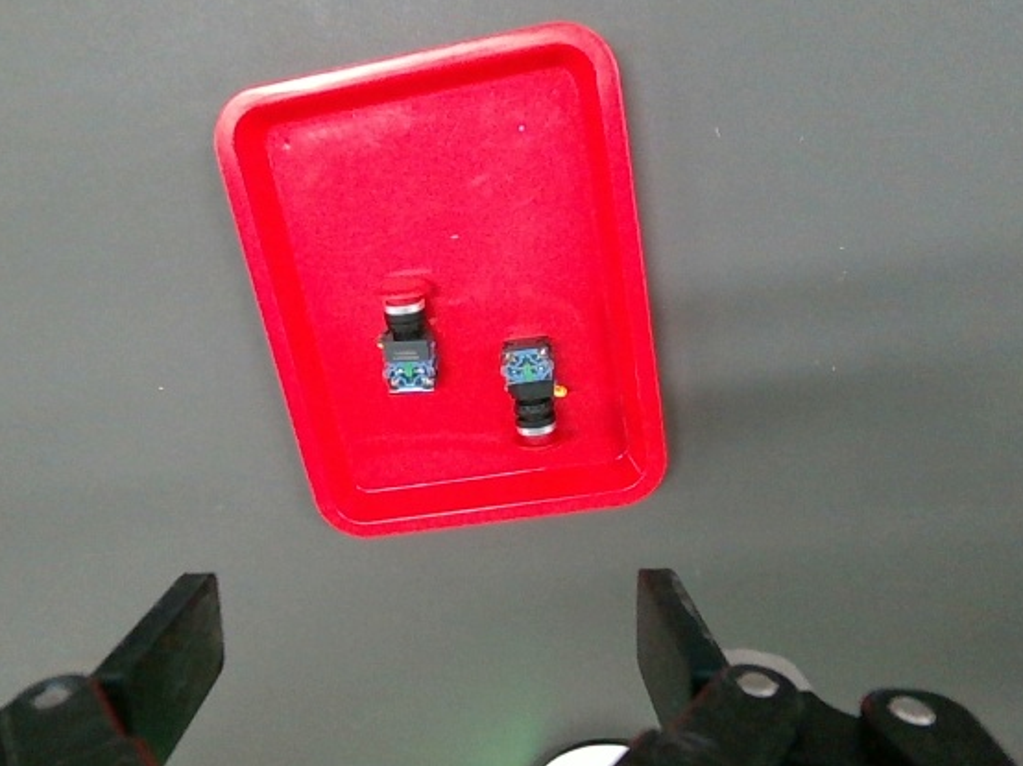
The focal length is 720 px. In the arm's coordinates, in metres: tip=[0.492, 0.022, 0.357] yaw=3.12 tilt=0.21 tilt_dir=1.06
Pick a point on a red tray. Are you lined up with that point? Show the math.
Red tray: at (460, 172)
Going straight down, the gripper lands at: (511, 300)
Offset right in the picture ≈ -0.033 m
Offset up in the picture ≈ 0.088 m
Picture right, in the arm's axes = (cos(yaw), sin(yaw)) = (cos(3.12), sin(3.12)) = (-1.000, 0.022)
Picture up, in the arm's axes = (-sin(yaw), cos(yaw)) = (-0.022, -1.000)
Move = offset right · picture right + offset up · picture up = -0.033 · (-1.000, 0.022) + 0.088 · (-0.022, -1.000) = (0.031, -0.089) m
Goal = tip + move = (0.492, 0.022) + (0.031, -0.089) = (0.523, -0.067) m
Distance to move = √(0.031² + (-0.089)²) = 0.094 m
Lined up (within 0.02 m)? 0.094 ≥ 0.02, so no
